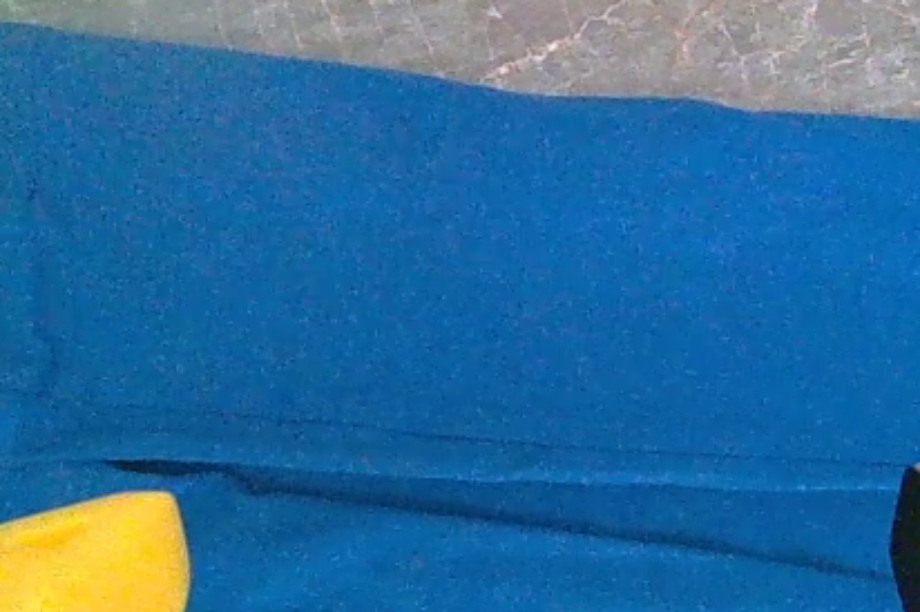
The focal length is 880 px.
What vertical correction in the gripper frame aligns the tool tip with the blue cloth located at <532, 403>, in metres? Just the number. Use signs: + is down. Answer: 0.08
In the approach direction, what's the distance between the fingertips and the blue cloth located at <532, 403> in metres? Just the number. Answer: 0.12
